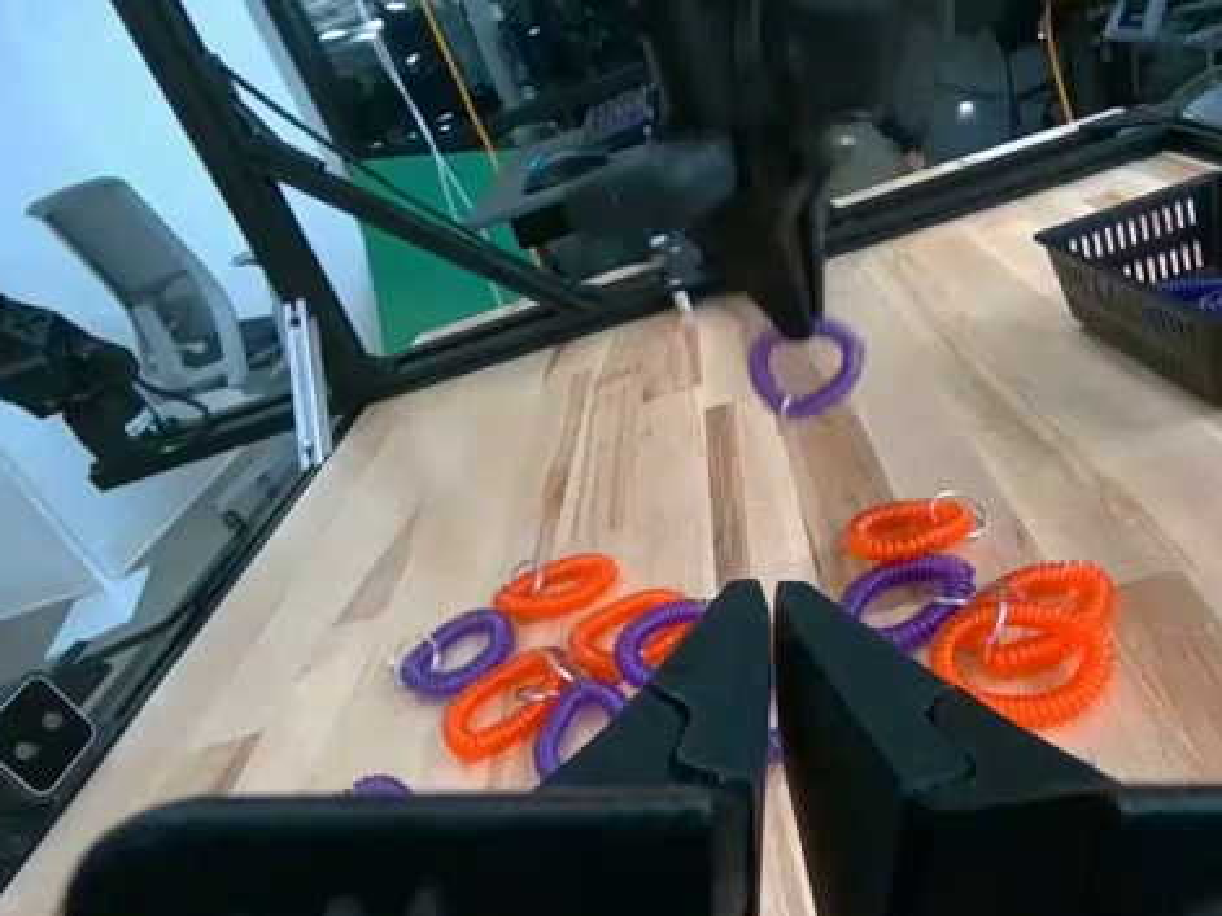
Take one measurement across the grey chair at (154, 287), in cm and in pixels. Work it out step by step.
Actual size ≈ 27.9 cm
Edges: (122, 310), (196, 258)
Size in the image = √((196 − 122)² + (310 − 258)²) = 90 px
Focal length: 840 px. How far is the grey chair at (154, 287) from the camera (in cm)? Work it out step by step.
Distance = focal length × actual size ÷ size in the image = 840 × 27.9 ÷ 90 = 260.4 cm
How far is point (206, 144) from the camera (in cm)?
65.0
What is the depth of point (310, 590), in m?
0.492
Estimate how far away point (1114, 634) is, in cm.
28.2
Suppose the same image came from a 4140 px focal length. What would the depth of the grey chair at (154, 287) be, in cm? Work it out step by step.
Distance = focal length × actual size ÷ size in the image = 4140 × 27.9 ÷ 90 = 1283.4 cm
